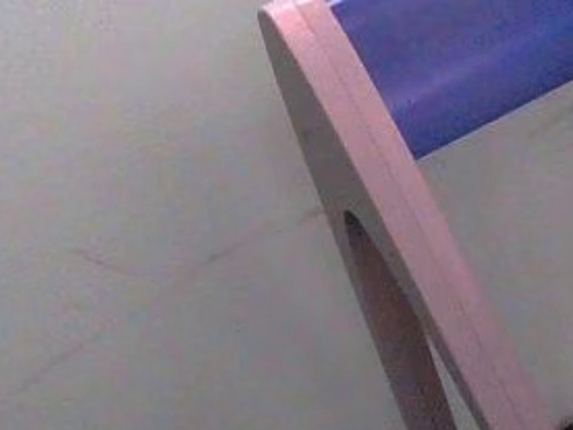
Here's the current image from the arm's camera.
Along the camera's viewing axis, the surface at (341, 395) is 42 cm out.
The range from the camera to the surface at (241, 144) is 38 cm.
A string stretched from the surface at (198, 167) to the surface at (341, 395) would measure 14 cm.
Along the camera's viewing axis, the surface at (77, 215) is 38 cm out.
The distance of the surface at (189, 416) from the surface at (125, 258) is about 9 cm.
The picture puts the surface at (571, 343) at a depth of 43 cm.
